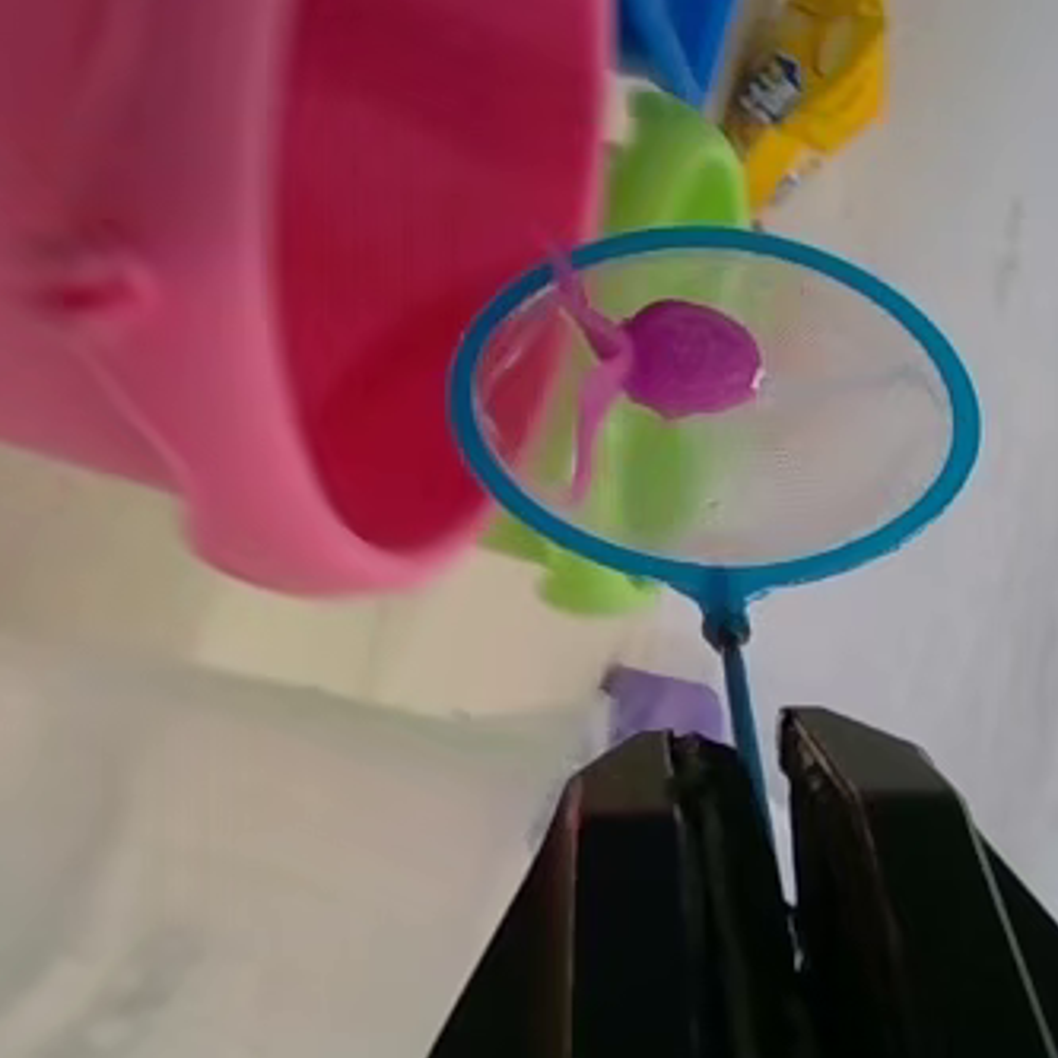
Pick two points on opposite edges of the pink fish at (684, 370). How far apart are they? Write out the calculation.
True size ≈ 2.7 cm
Endpoints: (586, 378), (761, 365)
Size in the image = sqrt((761 - 586)^2 + (378 - 365)^2) = 175 px
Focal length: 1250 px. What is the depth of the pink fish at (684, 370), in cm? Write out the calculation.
Depth = focal length * true size / size in the image = 1250 * 2.7 / 175 = 19.3 cm
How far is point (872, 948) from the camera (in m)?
0.066
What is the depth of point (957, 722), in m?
0.766
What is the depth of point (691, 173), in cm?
28.5
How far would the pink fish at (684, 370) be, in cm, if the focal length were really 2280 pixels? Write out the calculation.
Depth = focal length * true size / size in the image = 2280 * 2.7 / 175 = 35.2 cm
